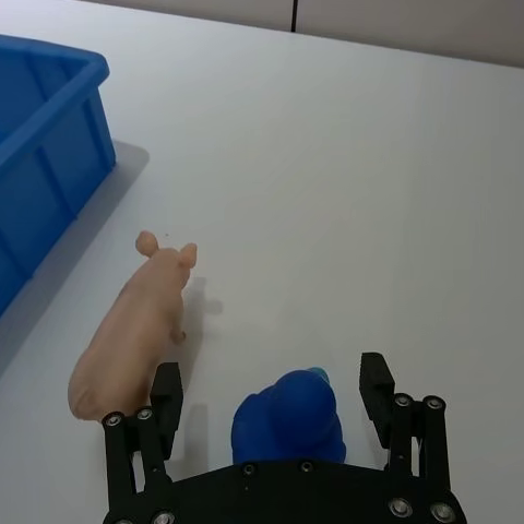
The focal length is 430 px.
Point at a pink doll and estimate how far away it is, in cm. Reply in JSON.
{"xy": [135, 333], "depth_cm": 16.6}
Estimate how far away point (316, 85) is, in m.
0.371
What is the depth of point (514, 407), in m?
0.200
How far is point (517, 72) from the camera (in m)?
0.391
